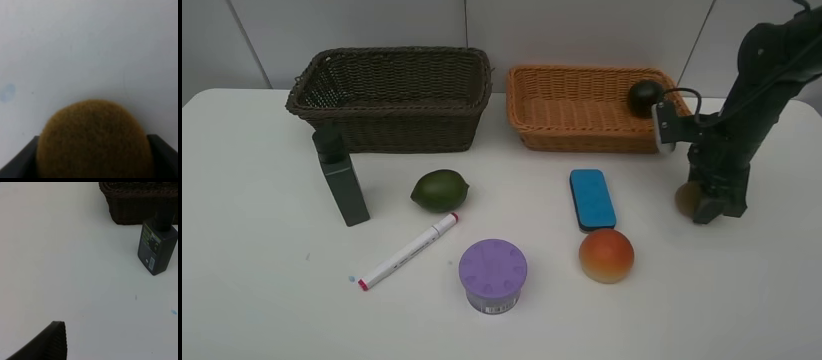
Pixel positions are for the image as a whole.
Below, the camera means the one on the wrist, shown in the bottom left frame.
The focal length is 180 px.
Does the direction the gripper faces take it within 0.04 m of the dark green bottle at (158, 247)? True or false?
False
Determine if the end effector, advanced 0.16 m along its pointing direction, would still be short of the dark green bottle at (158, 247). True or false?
True
